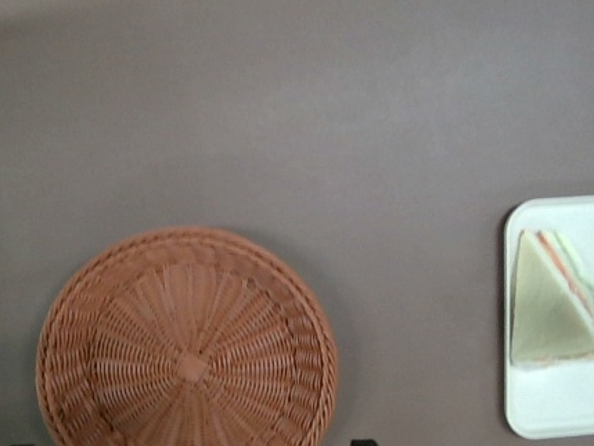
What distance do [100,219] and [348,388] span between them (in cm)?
32.1

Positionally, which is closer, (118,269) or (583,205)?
(118,269)

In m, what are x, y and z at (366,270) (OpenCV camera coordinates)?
(0.073, 0.052, 0.577)

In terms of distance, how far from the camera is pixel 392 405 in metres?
0.59

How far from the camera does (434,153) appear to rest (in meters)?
0.58

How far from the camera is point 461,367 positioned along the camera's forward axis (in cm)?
59.4

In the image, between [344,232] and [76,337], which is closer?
[76,337]

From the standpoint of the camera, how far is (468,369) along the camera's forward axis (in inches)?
23.41

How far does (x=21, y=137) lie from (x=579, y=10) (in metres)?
0.59

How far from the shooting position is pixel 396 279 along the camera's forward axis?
0.58 m

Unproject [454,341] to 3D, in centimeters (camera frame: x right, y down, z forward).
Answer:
(17.3, 13.1, 59.2)

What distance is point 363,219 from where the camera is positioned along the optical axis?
1.885 ft

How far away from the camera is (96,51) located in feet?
1.77

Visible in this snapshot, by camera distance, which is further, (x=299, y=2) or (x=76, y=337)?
(x=299, y=2)

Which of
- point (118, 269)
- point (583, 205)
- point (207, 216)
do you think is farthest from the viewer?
point (583, 205)

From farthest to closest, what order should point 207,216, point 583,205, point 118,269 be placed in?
1. point 583,205
2. point 207,216
3. point 118,269

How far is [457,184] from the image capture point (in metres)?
0.58

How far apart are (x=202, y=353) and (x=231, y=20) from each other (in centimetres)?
34.1

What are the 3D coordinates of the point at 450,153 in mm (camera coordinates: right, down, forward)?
(161, -72, 581)

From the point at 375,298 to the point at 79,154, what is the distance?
34.3cm

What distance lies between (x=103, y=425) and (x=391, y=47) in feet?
1.61

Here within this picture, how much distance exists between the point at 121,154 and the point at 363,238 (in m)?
0.27

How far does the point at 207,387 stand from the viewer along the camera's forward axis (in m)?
0.55
